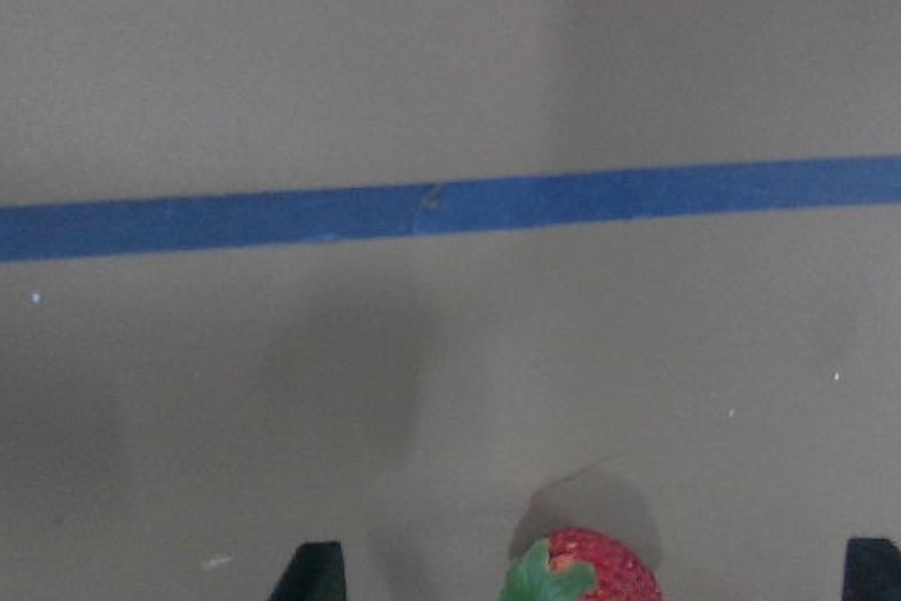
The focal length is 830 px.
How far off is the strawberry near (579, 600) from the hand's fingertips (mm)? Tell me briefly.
Right now, the strawberry near (579, 600) is 11 mm from the gripper tips.
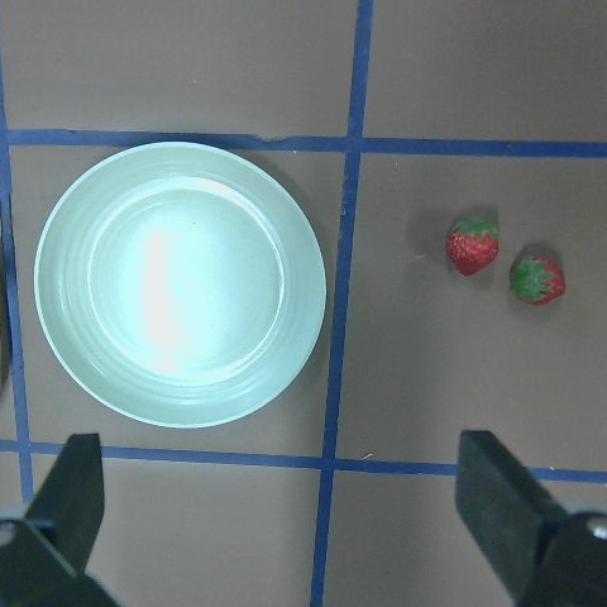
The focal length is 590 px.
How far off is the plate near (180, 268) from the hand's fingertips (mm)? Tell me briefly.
Right now, the plate near (180, 268) is 265 mm from the gripper tips.
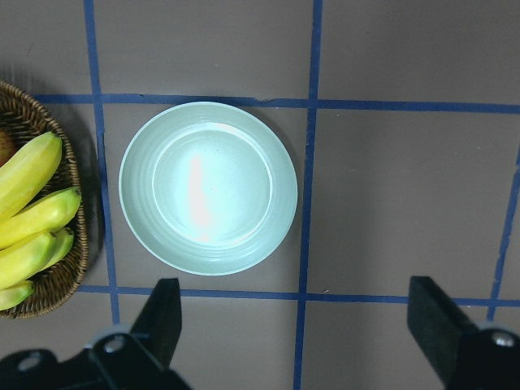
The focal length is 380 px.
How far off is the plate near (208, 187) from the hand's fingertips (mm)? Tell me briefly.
Right now, the plate near (208, 187) is 292 mm from the gripper tips.
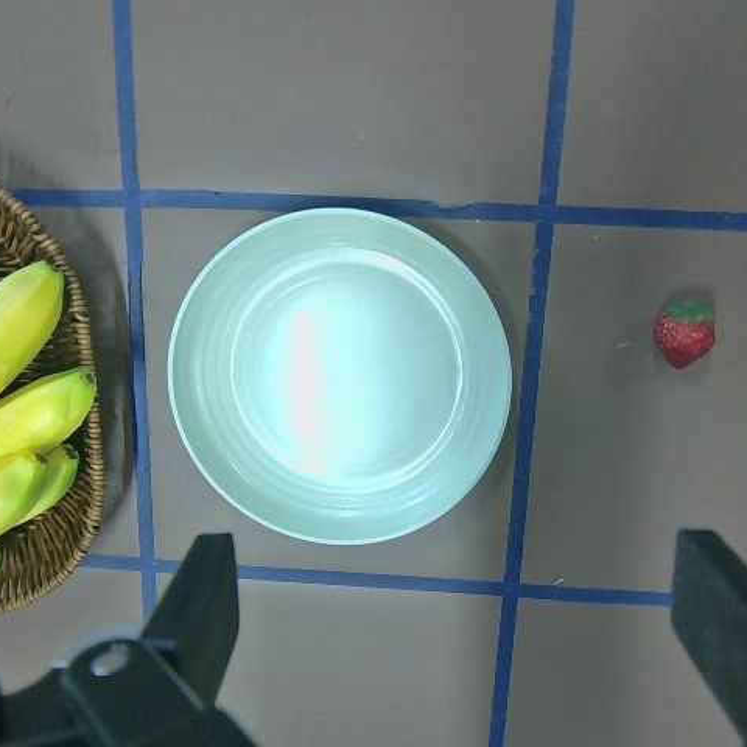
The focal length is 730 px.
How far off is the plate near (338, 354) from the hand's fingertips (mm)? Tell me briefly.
Right now, the plate near (338, 354) is 279 mm from the gripper tips.
